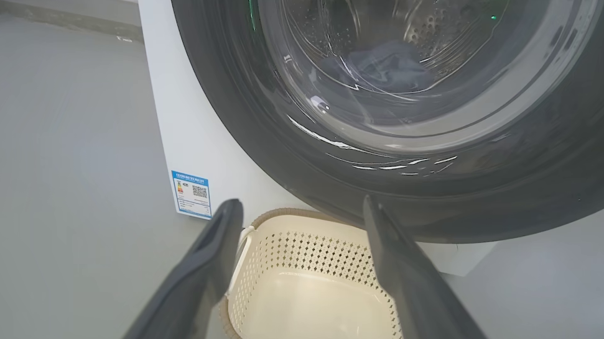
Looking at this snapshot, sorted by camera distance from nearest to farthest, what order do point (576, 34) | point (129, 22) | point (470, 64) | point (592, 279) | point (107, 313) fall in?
point (576, 34), point (470, 64), point (107, 313), point (592, 279), point (129, 22)

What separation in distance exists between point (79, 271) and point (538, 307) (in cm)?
79.4

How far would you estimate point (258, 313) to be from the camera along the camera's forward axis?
489 millimetres

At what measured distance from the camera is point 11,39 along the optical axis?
0.942 meters

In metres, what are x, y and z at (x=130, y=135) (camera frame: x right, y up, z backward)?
(-0.409, 0.081, -0.732)

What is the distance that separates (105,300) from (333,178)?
38.8 centimetres

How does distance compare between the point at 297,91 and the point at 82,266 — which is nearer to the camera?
the point at 297,91

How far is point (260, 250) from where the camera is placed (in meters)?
0.484

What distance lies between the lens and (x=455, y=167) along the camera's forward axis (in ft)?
1.181

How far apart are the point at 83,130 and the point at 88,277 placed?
395mm

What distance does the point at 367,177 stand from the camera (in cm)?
39.4

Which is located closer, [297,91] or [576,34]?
[576,34]

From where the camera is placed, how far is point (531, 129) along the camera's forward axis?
1.038ft

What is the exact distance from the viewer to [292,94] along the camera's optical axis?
37.8 cm

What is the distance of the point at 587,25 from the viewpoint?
0.251 m

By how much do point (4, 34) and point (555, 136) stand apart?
57.73 inches

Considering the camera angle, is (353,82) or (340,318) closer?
(353,82)

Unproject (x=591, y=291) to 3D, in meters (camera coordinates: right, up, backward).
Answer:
(0.584, -0.249, -0.585)

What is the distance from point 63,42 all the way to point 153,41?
34.64 inches

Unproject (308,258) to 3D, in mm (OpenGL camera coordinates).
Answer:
(12, -153, -533)

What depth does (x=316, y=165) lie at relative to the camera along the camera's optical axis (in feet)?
1.327

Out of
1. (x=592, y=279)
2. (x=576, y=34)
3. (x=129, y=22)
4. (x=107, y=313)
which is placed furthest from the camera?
(x=129, y=22)

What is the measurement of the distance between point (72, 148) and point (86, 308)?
1.279 feet
